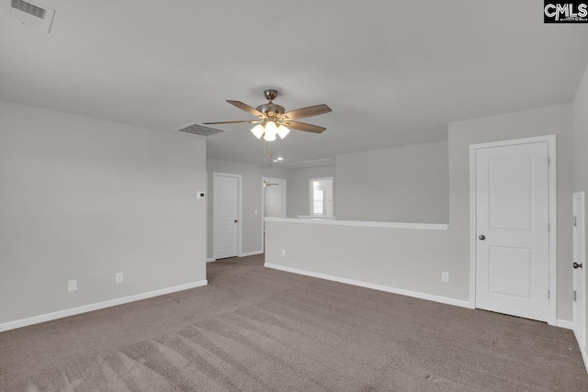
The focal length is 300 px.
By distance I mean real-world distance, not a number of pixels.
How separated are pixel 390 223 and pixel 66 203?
4.27 m

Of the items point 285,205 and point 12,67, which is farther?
point 285,205

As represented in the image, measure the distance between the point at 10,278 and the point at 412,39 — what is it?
4374mm

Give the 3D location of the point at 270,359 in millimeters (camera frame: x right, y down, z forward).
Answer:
(-197, 1376, 2533)

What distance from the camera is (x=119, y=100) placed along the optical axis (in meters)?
3.12

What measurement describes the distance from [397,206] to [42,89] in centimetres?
532

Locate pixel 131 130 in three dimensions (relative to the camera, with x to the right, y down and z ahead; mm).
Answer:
(-2223, -894, 4129)

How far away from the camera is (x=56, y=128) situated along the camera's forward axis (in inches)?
138

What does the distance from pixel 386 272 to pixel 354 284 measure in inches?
23.2

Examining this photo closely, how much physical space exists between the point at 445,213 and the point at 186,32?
4.84 metres

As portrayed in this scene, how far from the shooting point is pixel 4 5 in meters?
1.63

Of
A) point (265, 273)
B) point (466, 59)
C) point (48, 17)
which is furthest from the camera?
point (265, 273)

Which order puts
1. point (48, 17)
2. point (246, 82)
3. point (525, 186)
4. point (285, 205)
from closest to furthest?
point (48, 17), point (246, 82), point (525, 186), point (285, 205)

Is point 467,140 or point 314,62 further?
point 467,140

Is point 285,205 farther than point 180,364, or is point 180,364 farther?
point 285,205

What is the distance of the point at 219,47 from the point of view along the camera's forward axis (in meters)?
2.06

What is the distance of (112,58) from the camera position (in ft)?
7.25

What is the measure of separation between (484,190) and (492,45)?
2121 millimetres

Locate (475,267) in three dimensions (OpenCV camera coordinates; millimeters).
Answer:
(2241, 885, 3719)

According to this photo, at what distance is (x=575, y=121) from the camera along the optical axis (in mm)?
2912

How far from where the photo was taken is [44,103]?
3221 mm

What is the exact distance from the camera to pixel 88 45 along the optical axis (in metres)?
2.03

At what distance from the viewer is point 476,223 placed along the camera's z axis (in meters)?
3.71
